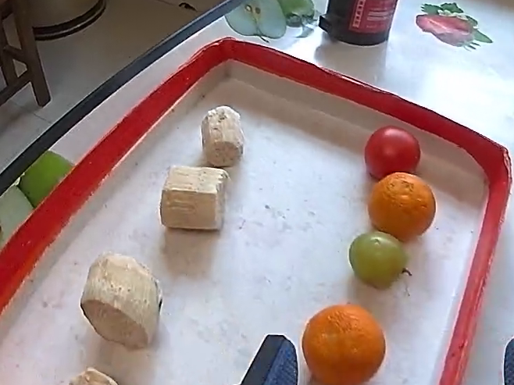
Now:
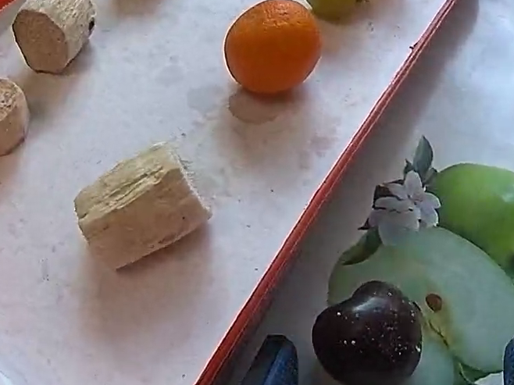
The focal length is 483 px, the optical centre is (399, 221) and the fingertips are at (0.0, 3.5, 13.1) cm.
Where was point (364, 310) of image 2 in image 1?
out of view
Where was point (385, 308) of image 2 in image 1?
out of view
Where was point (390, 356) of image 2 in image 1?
out of view
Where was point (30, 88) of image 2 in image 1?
[111, 365]
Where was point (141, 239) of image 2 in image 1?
out of view
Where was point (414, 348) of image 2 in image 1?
out of view
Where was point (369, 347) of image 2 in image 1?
out of view
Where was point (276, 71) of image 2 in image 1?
[349, 373]
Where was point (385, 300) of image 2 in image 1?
out of view
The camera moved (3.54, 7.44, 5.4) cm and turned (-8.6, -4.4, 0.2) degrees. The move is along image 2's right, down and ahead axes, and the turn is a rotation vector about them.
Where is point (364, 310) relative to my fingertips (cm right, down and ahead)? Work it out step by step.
Same point in image 1: out of view, so can't triangulate
Estimated depth ≈ 11.5 cm
Right of the camera = (x - centre x) · depth / focal length = (364 - 399) · 11.5 / 483 = -0.8 cm
Down from the camera = (y - centre y) · depth / focal length = (310 - 221) · 11.5 / 483 = 2.1 cm
Offset = (right, down, depth) - fingertips = (-0.8, 2.1, 11.5) - (0.0, 3.5, 13.1) = (-0.8, -1.4, -1.6) cm
Between the fingers? maybe
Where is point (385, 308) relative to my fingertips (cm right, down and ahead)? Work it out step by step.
Same point in image 1: out of view, so can't triangulate
Estimated depth ≈ 11.6 cm
Right of the camera = (x - centre x) · depth / focal length = (385 - 399) · 11.6 / 483 = -0.3 cm
Down from the camera = (y - centre y) · depth / focal length = (308 - 221) · 11.6 / 483 = 2.1 cm
Offset = (right, down, depth) - fingertips = (-0.3, 2.1, 11.6) - (0.0, 3.5, 13.1) = (-0.3, -1.4, -1.5) cm
Between the fingers? maybe
